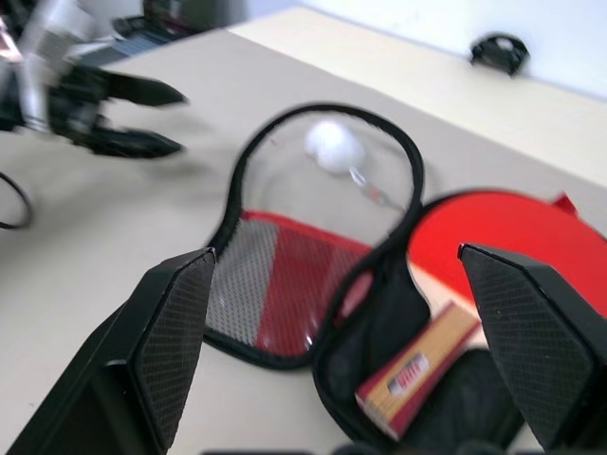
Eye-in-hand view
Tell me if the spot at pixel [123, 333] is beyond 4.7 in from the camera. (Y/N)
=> N
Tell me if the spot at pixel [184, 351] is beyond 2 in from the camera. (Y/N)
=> Y
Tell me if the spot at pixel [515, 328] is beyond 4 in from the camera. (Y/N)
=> N
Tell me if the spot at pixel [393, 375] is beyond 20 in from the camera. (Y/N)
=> N
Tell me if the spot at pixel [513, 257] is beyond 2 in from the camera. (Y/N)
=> Y
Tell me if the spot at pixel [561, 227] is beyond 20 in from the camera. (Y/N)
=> N
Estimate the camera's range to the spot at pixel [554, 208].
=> 13.7 in
